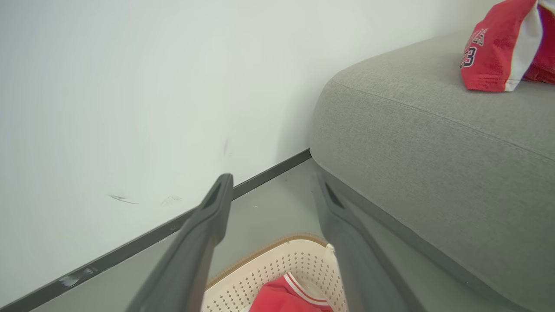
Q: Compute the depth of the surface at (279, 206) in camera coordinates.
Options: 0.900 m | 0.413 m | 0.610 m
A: 0.610 m
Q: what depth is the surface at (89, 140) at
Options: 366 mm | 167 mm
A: 366 mm
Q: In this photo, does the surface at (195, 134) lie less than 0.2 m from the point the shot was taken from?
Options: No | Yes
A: No
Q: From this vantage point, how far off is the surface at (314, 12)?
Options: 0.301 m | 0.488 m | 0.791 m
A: 0.488 m
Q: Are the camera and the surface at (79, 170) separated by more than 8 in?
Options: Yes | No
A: Yes
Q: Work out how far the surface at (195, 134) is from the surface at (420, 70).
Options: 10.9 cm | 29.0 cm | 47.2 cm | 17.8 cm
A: 47.2 cm
